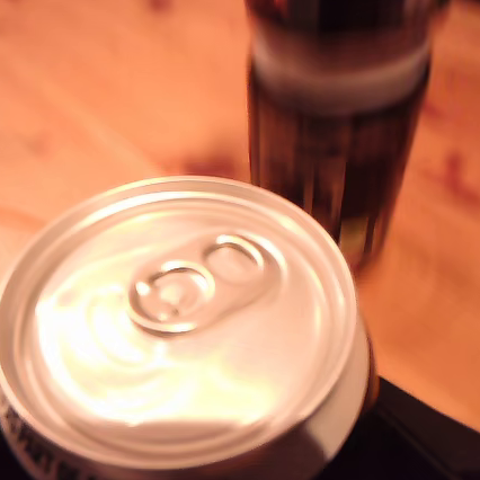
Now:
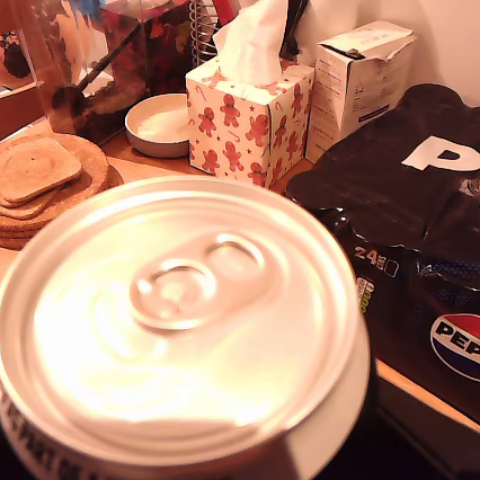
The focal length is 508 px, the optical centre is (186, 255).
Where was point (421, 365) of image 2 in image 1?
out of view
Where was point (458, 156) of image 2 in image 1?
out of view
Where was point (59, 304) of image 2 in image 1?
moved
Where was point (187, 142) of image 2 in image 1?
out of view
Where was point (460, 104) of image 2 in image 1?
out of view
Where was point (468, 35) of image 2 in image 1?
out of view
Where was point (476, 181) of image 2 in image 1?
out of view
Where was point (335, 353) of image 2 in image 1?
on the gripper
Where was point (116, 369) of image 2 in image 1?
moved
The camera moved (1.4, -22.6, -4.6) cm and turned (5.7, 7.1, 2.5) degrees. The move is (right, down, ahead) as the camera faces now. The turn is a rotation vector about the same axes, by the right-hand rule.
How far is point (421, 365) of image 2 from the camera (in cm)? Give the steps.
In image 1: out of view, so can't triangulate
Depth ≈ 41.3 cm
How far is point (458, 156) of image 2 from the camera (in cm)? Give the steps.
In image 1: out of view, so can't triangulate
Depth ≈ 45.4 cm
